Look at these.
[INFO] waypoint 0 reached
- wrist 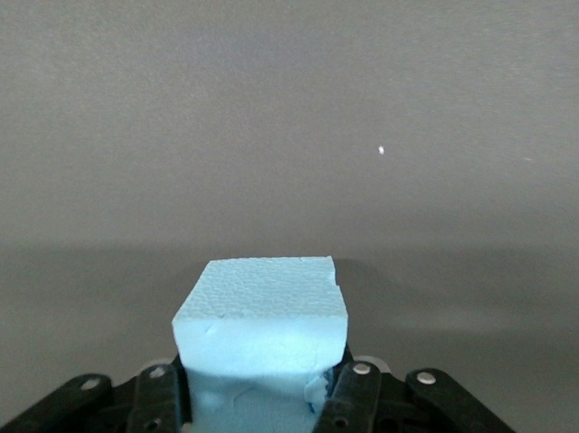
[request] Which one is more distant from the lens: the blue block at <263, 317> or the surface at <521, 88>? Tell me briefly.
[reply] The surface at <521, 88>.
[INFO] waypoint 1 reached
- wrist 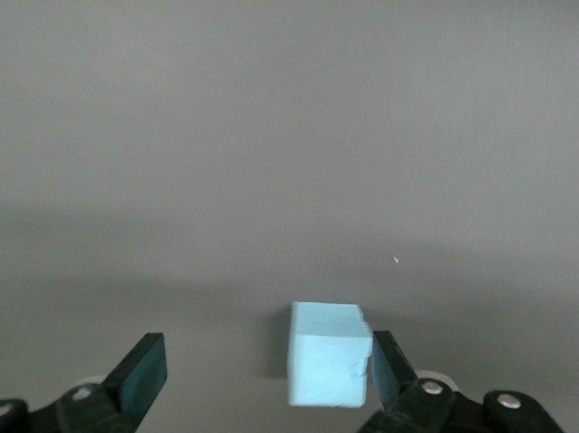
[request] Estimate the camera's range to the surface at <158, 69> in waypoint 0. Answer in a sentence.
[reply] Its depth is about 18.0 cm.
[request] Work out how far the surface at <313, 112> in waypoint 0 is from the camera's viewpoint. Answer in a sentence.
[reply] It's 18.1 cm away.
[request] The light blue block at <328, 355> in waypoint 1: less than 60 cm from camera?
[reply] Yes
